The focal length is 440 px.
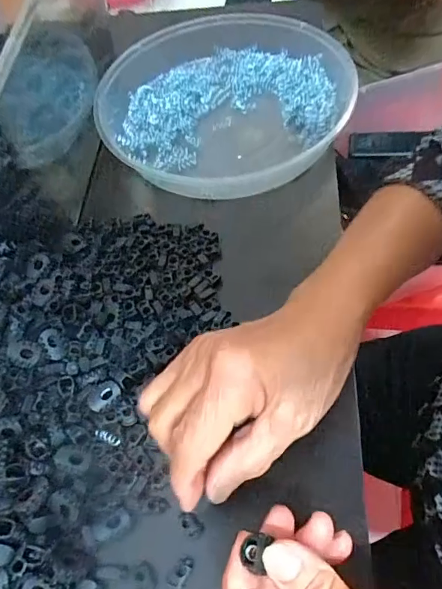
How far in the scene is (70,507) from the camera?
249 millimetres

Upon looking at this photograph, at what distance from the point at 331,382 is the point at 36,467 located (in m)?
0.180

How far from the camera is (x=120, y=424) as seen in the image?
285mm

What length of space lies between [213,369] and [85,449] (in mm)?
126

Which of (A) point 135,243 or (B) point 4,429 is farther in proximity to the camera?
(A) point 135,243

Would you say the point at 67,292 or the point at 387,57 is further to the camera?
the point at 387,57

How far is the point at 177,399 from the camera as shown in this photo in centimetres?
21.9

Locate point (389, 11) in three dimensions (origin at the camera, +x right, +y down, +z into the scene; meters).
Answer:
(0.272, -0.453, 0.719)

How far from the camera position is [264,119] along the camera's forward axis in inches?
16.93

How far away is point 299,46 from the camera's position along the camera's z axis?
45.0cm

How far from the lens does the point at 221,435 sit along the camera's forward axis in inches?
7.81

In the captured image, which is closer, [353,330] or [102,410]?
[353,330]

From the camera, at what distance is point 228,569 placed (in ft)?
0.636

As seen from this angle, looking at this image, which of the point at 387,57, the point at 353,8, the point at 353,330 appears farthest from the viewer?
the point at 387,57

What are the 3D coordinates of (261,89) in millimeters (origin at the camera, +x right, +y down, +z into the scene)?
(42, -206, 453)

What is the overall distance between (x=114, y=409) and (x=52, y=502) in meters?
0.063

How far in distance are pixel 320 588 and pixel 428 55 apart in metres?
0.933

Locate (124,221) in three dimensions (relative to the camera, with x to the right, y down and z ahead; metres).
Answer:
(-0.080, -0.060, 0.377)

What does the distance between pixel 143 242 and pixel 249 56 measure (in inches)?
9.94

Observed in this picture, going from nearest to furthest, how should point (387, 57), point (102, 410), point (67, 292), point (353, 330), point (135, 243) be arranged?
point (353, 330)
point (102, 410)
point (67, 292)
point (135, 243)
point (387, 57)

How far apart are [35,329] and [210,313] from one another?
12.1 cm

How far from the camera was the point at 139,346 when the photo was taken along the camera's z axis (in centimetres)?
31.2

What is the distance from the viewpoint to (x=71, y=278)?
1.136 ft
